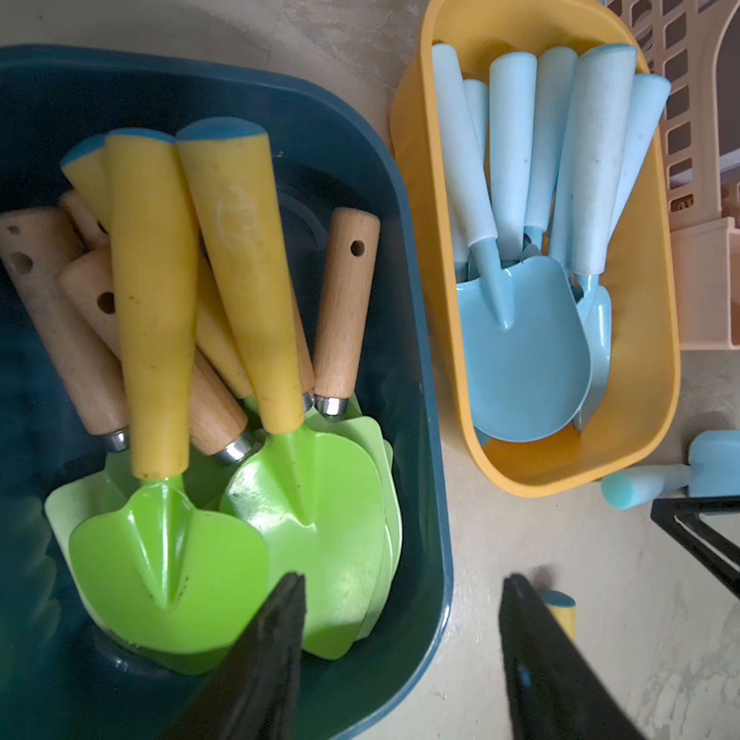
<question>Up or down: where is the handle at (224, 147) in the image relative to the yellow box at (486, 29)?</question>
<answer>Down</answer>
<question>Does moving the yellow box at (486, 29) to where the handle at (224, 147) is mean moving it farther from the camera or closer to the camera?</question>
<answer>Closer</answer>
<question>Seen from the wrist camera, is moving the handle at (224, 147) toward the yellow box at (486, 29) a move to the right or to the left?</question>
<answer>Right</answer>
